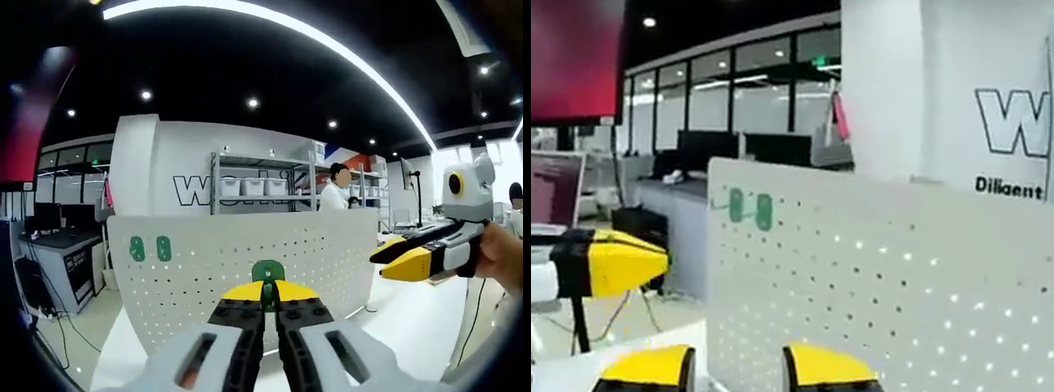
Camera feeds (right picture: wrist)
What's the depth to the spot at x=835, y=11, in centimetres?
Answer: ~355.3 centimetres
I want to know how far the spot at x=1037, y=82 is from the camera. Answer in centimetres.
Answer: ~204.5 centimetres
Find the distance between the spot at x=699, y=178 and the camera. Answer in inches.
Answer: ~119.6 inches
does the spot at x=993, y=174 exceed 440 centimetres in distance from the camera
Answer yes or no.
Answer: no
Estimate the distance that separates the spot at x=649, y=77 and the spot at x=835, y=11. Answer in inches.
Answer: ~141.2 inches
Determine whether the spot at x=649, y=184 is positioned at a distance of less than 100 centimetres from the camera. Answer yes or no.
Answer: no
